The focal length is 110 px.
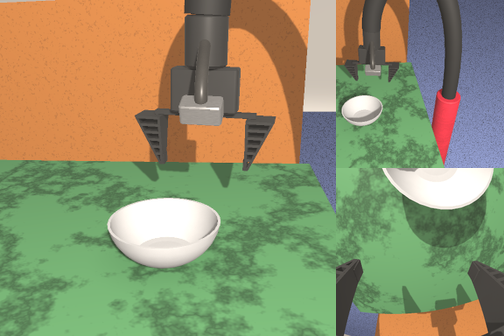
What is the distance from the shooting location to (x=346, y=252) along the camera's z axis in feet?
0.518

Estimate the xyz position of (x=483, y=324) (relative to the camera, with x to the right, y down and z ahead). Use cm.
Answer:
(27.1, 31.6, 34.9)

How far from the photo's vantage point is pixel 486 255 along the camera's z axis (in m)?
0.197

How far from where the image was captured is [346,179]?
100mm

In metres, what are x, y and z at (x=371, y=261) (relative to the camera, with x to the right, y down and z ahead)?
(-0.080, 0.017, 0.172)

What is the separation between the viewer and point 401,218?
0.141 metres

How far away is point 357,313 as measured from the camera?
1744 millimetres

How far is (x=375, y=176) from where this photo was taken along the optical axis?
0.350ft

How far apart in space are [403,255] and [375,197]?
0.096 m

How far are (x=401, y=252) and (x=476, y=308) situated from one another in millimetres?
473

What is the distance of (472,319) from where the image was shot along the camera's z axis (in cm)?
38.3

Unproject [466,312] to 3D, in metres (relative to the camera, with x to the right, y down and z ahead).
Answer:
(0.209, 0.275, 0.421)

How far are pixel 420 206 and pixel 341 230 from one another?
0.125 m

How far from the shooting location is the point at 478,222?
15.7 cm

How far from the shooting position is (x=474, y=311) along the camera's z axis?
41.7 centimetres
